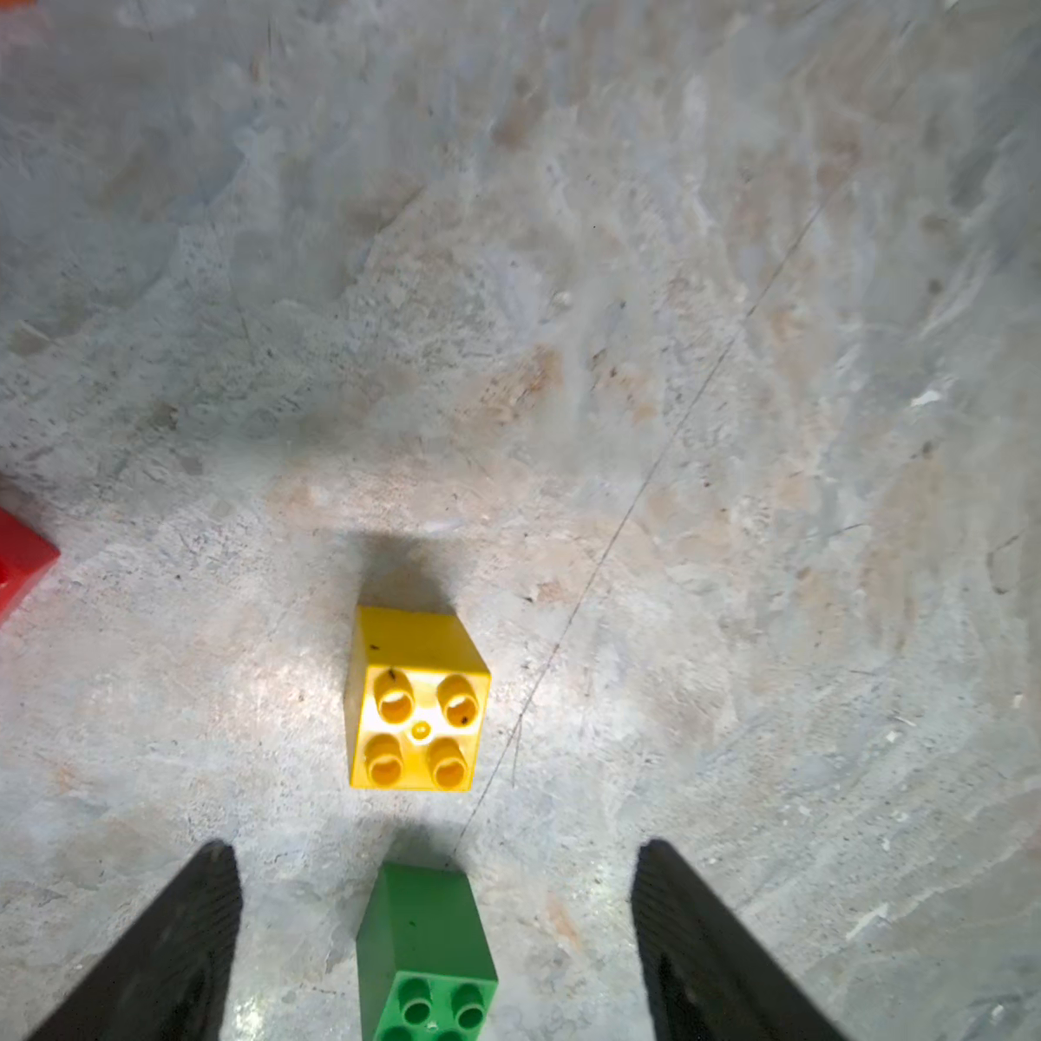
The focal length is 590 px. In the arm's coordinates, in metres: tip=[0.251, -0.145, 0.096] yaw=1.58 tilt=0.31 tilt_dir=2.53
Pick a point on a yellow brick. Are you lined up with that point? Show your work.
Yellow brick: at (419, 677)
Where the gripper would land: (398, 710)
Offset right in the picture ≈ 0.006 m
Offset up in the picture ≈ 0.006 m
Picture right, in the arm's axes = (cos(yaw), sin(yaw)) = (cos(1.58), sin(1.58)) = (-0.009, 1.000)
Picture up, in the arm's axes = (-sin(yaw), cos(yaw)) = (-1.000, -0.009)
Move = offset right * picture right + offset up * picture up = 0.006 * (-0.009, 1.000) + 0.006 * (-1.000, -0.009) = (-0.006, 0.006) m
Goal = tip + move = (0.251, -0.145) + (-0.006, 0.006) = (0.245, -0.139) m
Distance to move = sqrt((-0.006)^2 + 0.006^2) = 0.008 m
Lined up (within 0.02 m)? 0.008 < 0.02, so yes
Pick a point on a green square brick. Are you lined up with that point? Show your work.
Green square brick: at (424, 956)
Where the gripper would land: (398, 710)
Offset right in the picture ≈ 0.008 m
Offset up in the picture ≈ -0.081 m
Picture right, in the arm's axes = (cos(yaw), sin(yaw)) = (cos(1.58), sin(1.58)) = (-0.009, 1.000)
Picture up, in the arm's axes = (-sin(yaw), cos(yaw)) = (-1.000, -0.009)
Move = offset right * picture right + offset up * picture up = 0.008 * (-0.009, 1.000) + (-0.081) * (-1.000, -0.009) = (0.081, 0.009) m
Goal = tip + move = (0.251, -0.145) + (0.081, 0.009) = (0.332, -0.136) m
Distance to move = sqrt(0.081^2 + 0.009^2) = 0.081 m
Lined up (within 0.02 m)? 0.081 >= 0.02, so no
